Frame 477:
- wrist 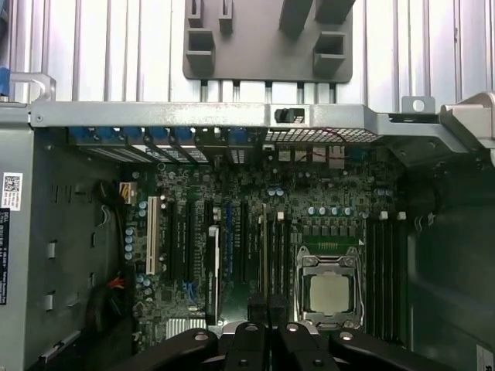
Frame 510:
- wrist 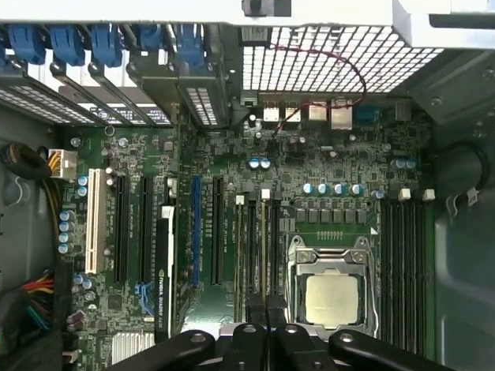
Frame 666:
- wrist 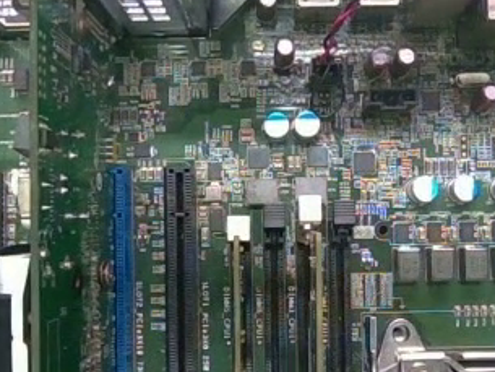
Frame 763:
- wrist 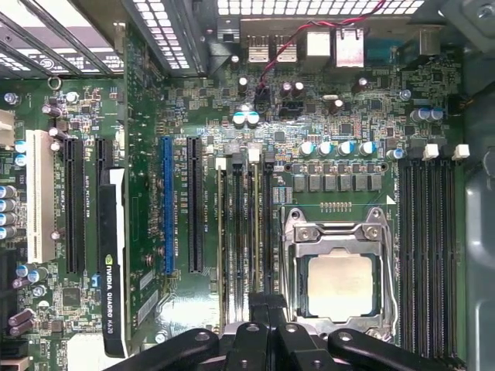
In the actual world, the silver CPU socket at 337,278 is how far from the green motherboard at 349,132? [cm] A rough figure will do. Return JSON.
{"value_cm": 10}
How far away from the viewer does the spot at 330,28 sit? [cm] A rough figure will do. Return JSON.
{"value_cm": 18}
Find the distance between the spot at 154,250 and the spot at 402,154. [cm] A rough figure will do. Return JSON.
{"value_cm": 17}
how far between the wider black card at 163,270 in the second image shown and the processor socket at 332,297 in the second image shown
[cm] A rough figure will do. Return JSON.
{"value_cm": 14}
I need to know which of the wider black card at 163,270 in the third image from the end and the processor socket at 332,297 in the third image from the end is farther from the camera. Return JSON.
{"value": "processor socket"}
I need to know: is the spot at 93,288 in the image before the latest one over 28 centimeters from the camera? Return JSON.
{"value": false}
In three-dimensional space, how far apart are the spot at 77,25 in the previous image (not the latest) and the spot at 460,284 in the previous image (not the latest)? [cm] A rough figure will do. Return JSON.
{"value_cm": 14}
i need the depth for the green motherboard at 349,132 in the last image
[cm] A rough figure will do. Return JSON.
{"value_cm": 21}
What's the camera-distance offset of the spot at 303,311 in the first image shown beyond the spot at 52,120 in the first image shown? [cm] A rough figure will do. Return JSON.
{"value_cm": 14}
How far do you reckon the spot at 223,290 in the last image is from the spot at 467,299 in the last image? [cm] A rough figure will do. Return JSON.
{"value_cm": 17}
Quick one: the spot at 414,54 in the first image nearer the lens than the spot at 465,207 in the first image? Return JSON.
{"value": false}
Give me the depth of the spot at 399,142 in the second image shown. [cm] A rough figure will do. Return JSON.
{"value_cm": 27}
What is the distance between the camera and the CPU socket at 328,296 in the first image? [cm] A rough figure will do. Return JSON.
{"value_cm": 34}
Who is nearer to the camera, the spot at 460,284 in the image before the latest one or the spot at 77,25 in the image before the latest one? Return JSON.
{"value": "spot at 77,25 in the image before the latest one"}
